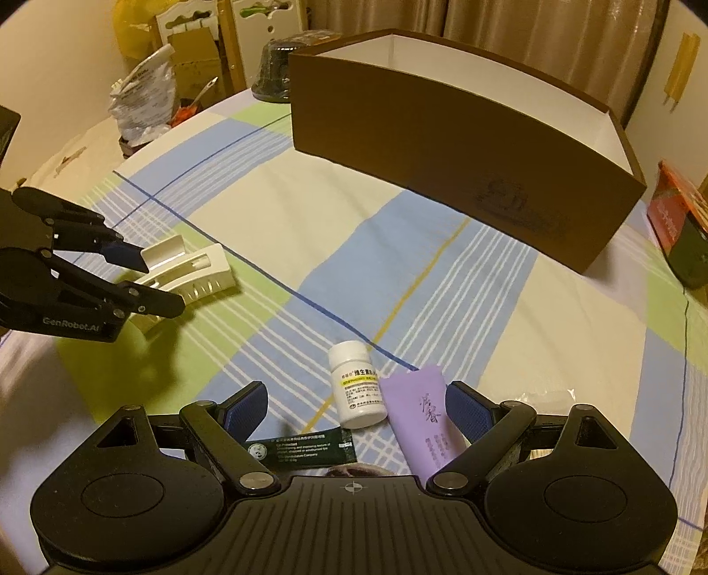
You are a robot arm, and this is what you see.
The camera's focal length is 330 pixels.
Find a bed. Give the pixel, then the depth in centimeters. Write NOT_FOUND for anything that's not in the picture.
NOT_FOUND
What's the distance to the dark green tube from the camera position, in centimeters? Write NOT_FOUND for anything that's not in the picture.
I'd say 16.4cm.
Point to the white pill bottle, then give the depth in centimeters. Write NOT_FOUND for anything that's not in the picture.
<359, 385>, 17.0cm
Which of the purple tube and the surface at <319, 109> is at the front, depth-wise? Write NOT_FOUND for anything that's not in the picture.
It looks like the purple tube is nearer.
